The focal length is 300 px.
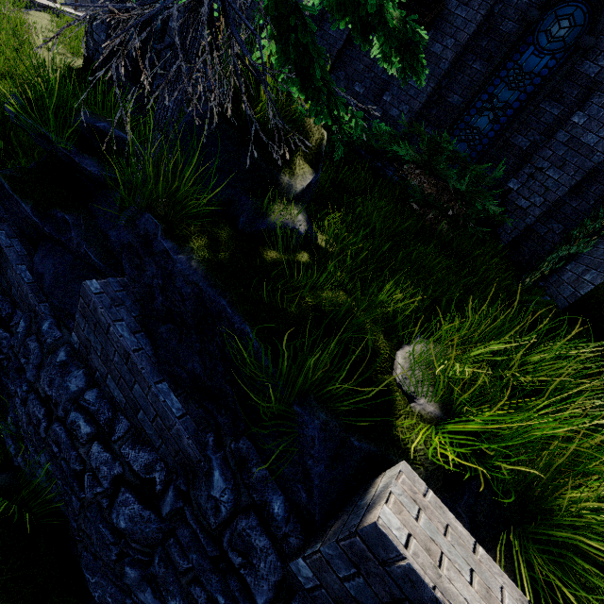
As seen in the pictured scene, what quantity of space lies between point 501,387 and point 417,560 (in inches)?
75.3

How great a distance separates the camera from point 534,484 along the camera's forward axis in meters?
2.38

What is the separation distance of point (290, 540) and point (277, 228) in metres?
2.77

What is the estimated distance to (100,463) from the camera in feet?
9.36

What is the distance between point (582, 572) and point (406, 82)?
14.9 ft

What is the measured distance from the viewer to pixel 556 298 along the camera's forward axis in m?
5.15

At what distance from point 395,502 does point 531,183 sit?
25.0ft

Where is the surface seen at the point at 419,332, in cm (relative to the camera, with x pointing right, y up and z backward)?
(116, -30, -298)

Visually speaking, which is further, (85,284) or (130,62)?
(130,62)

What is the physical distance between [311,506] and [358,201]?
15.2 ft

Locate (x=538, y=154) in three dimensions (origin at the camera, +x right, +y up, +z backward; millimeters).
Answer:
(5052, 3156, -6453)

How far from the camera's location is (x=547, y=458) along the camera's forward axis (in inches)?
90.5

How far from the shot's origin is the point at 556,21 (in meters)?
6.09

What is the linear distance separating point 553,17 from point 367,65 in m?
3.95

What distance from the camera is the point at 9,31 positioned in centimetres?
921

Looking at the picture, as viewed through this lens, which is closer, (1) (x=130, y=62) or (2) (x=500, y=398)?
(2) (x=500, y=398)

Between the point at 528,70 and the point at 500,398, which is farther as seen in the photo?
the point at 528,70

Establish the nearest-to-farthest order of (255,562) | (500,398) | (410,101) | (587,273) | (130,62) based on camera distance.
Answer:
(255,562) < (500,398) < (587,273) < (410,101) < (130,62)

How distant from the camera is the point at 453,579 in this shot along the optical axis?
5.06 ft

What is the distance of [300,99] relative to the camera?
419cm

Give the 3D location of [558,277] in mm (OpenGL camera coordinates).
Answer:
(5246, 493, -6184)

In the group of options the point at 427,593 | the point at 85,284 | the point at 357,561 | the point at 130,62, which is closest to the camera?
the point at 427,593

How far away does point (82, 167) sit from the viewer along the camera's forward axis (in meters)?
4.46
